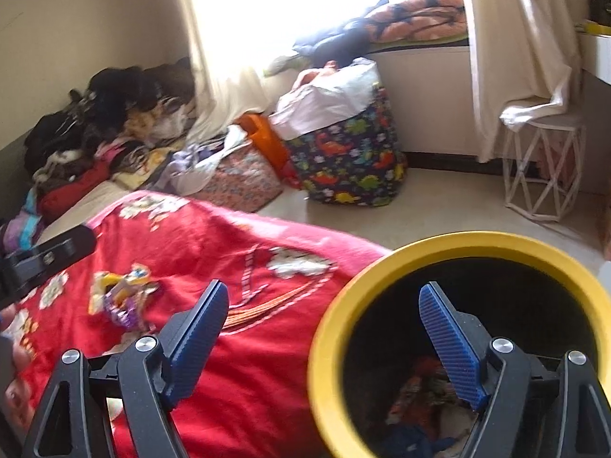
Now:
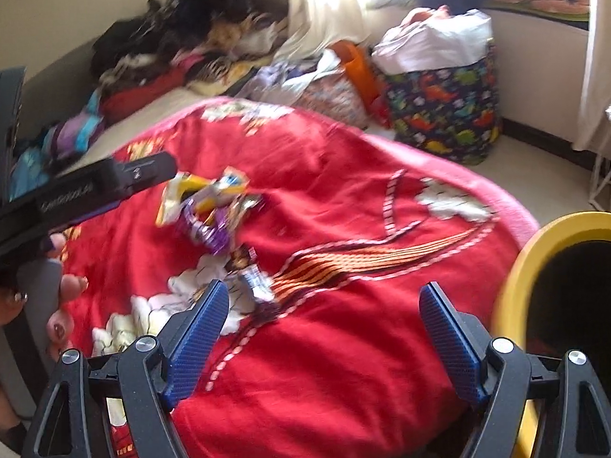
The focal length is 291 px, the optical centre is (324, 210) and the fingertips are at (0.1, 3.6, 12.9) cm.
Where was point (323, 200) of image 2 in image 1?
[203, 278]
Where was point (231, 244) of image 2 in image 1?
[139, 322]
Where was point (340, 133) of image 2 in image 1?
[213, 221]
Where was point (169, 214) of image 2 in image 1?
[98, 305]
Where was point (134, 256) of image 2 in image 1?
[77, 339]
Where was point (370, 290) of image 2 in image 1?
[224, 342]
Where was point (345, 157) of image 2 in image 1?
[217, 241]
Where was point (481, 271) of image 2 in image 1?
[317, 314]
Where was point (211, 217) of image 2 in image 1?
[124, 304]
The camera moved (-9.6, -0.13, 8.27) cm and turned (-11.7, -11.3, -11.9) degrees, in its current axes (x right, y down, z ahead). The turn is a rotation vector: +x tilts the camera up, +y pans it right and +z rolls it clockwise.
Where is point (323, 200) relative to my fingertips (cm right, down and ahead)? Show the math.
In image 1: (203, 278)
Lens distortion: too large to triangulate
Depth by eye ~ 31.6 cm
Right of the camera = (x - centre x) * depth / focal length = (323 - 324) * 31.6 / 291 = -0.1 cm
Down from the camera = (y - centre y) * depth / focal length = (200 - 210) * 31.6 / 291 = -1.1 cm
From the fingertips = (right, down, depth) - fingertips = (-0.1, -1.1, 31.6) - (0.1, 3.6, 12.9) = (-0.2, -4.7, 18.7) cm
Between the fingers? no
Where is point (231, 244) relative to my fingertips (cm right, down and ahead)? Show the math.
In image 1: (139, 322)
Lens distortion: too large to triangulate
Depth by eye ~ 25.8 cm
Right of the camera ~ -8.5 cm
Down from the camera ~ 3.1 cm
From the fingertips = (right, down, depth) - fingertips = (-8.5, 3.1, 25.8) - (0.1, 3.6, 12.9) = (-8.6, -0.5, 12.9) cm
Between the fingers? no
